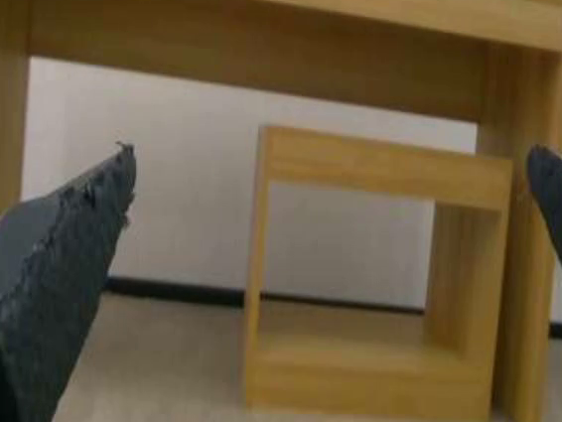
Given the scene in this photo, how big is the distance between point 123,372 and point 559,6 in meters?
1.164

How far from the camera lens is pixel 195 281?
160.9 cm

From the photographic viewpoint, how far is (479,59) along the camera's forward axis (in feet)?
4.374

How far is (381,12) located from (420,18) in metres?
0.086

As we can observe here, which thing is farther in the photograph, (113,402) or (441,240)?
(441,240)

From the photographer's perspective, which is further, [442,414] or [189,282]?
[189,282]

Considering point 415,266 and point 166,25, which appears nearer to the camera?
point 166,25

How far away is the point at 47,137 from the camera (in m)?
1.547

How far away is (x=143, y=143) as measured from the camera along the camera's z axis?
157.7cm

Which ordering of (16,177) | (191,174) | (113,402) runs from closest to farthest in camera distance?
(113,402) → (16,177) → (191,174)

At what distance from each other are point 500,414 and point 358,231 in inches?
24.90

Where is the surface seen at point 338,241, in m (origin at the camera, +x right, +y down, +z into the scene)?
(0.194, 0.076, 1.631)

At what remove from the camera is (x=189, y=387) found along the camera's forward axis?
1.109 metres

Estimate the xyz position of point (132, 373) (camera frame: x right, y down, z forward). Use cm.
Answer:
(-34.3, 28.1, 113.4)

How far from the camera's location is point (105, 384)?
1.075 m

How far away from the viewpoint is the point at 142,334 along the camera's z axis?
133.4 cm

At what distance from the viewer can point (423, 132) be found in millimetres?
1653

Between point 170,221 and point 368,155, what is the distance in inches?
31.42

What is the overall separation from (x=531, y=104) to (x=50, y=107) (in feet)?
4.635

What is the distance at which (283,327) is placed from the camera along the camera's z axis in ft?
4.048

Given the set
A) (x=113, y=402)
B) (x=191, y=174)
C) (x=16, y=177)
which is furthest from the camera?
(x=191, y=174)

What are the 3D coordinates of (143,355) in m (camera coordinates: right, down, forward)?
(-0.343, 0.270, 1.224)

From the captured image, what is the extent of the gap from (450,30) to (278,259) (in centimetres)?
83.0
